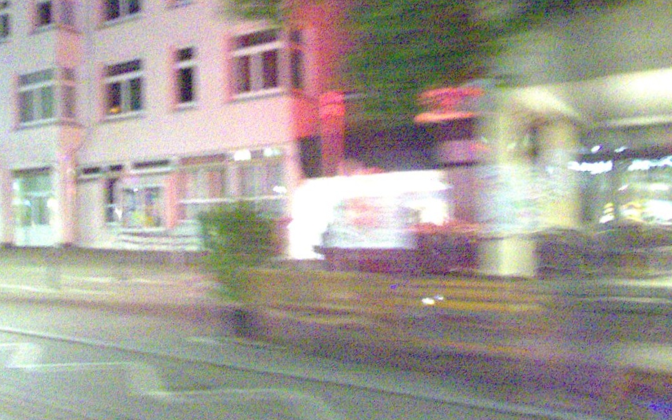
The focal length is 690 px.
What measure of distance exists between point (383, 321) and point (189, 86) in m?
22.8

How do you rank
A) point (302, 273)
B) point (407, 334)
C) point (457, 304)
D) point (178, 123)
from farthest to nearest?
point (178, 123) → point (407, 334) → point (302, 273) → point (457, 304)

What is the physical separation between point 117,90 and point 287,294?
80.3 feet

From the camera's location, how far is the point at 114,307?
11.5 meters

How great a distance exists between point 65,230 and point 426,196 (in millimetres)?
14349

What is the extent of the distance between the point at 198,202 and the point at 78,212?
5.97 metres

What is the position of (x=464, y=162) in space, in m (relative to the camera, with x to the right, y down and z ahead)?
(3.07, -1.13, 17.74)

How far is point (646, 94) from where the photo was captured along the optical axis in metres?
12.2

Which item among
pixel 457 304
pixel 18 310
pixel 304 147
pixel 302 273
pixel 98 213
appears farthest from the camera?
pixel 98 213

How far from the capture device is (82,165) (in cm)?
2731

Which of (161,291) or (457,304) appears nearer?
(457,304)

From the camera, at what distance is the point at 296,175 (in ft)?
75.3

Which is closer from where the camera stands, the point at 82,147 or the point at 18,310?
the point at 18,310

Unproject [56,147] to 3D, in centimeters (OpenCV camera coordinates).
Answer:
(-1121, -245, 2626)

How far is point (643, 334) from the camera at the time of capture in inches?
347

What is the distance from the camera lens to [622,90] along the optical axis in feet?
38.1

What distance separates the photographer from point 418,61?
6705mm

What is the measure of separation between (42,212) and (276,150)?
13.7m

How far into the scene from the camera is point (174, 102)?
25.3 meters

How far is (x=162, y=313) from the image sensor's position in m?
10.6

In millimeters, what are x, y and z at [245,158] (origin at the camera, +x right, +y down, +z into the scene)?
(-3265, -1804, 24310)

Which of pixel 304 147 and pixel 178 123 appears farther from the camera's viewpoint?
pixel 178 123

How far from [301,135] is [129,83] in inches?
316
